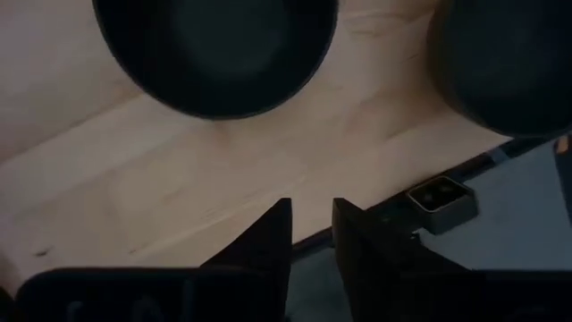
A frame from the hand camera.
TCP delta to the top black bowl at (221, 56) (mm): left by 68; up by 57; forward by 168
